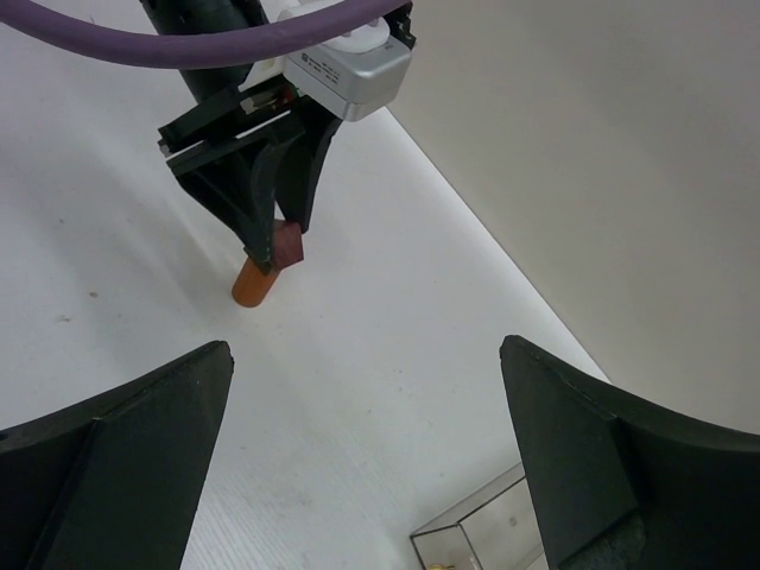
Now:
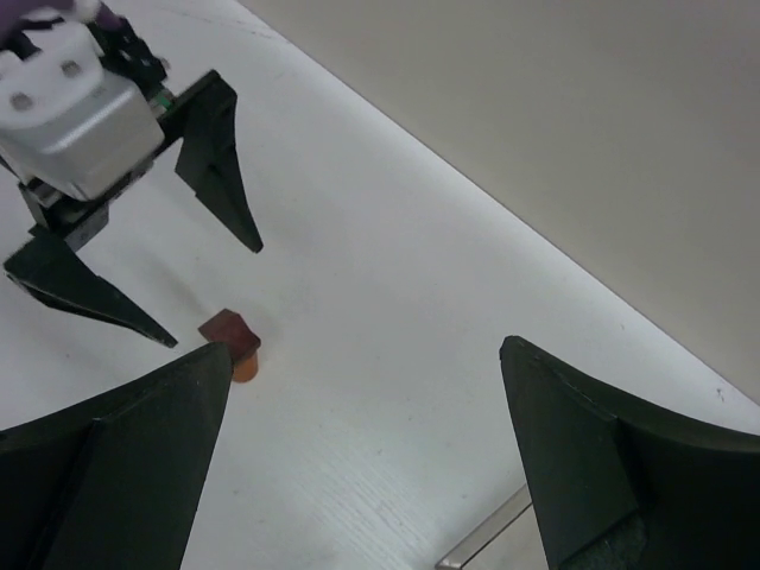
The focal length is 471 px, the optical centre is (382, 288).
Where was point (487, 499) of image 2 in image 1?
[461, 483]
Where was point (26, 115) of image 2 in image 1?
moved
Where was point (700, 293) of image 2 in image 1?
[651, 345]
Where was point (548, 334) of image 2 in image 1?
hidden
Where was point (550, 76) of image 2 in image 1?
[572, 127]
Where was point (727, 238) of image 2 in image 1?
[686, 295]
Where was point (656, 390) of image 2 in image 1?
hidden
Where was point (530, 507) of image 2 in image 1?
[500, 498]
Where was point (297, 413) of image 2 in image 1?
[294, 353]
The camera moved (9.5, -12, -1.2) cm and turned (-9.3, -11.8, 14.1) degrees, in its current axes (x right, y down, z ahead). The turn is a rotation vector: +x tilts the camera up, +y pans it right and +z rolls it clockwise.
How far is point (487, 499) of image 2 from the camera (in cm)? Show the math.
In image 1: (461, 483)
Lens distortion: small
With the camera's turn undone = (461, 483) rotated by (9.3, 11.8, -14.1) degrees = (596, 372)
Parallax in y = 372 - 499 = -127 px
Pixels from centre = 372 - 288 = 84 px
Depth = (focal length * move down - pixels from centre * move ahead) / parallax = (471 * (-12) - 84 * (-1.2)) / (-127) = (-5652 - (-100.8)) / (-127) = -5551.2 / (-127) = 43.7 cm
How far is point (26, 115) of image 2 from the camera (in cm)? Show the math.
In image 1: it moved, so can't triangulate
Depth by eye ≈ 15.7 cm
